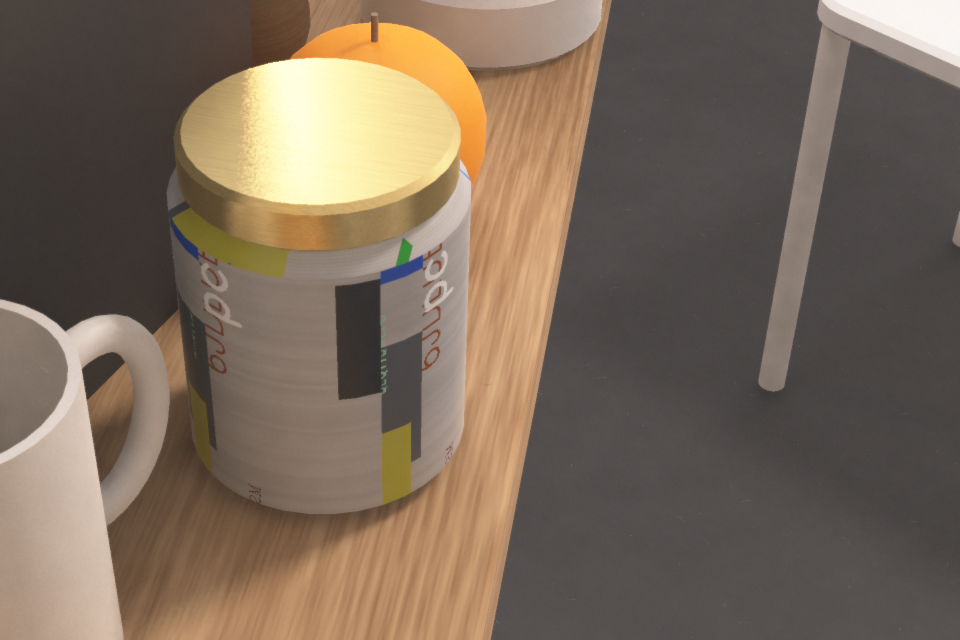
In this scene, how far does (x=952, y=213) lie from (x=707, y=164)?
30.7 centimetres

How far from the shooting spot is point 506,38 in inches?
26.98

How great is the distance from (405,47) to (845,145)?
1.671 metres

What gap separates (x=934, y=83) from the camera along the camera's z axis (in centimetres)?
228.7

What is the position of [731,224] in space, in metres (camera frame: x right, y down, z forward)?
(0.304, -0.116, 2.011)

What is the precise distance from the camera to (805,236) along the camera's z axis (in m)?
1.646

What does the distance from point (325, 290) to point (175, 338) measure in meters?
0.137

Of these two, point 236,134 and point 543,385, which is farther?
point 543,385

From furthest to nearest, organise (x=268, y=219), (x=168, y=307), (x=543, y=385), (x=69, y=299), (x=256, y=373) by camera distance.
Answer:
(x=543, y=385) → (x=168, y=307) → (x=69, y=299) → (x=256, y=373) → (x=268, y=219)

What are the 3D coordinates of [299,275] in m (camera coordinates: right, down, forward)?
(-0.047, -0.012, 0.432)

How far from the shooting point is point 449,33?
26.96 inches

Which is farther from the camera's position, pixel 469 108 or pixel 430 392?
pixel 469 108

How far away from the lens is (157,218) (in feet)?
1.764

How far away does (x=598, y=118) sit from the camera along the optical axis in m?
2.190

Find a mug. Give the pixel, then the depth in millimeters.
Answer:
[62,471], 387 millimeters

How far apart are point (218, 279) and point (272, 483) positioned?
0.071m

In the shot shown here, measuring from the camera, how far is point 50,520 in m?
0.389

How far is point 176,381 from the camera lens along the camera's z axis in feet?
1.768
